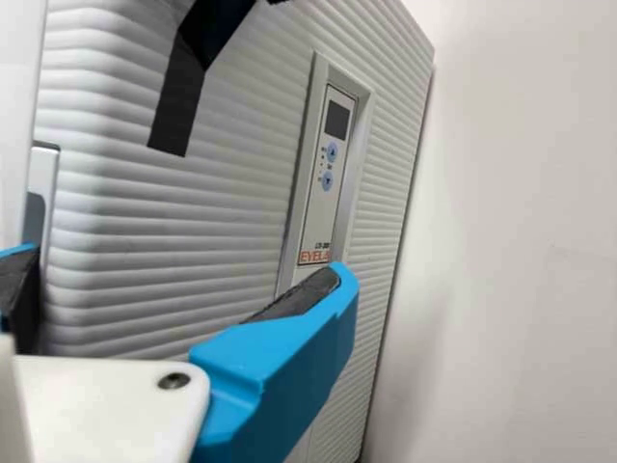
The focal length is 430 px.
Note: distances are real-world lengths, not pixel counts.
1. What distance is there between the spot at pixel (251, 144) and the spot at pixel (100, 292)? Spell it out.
Four inches.
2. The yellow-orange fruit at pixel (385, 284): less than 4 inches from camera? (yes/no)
Can't see any yellow-orange fruit.
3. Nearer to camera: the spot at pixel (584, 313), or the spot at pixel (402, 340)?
The spot at pixel (584, 313).
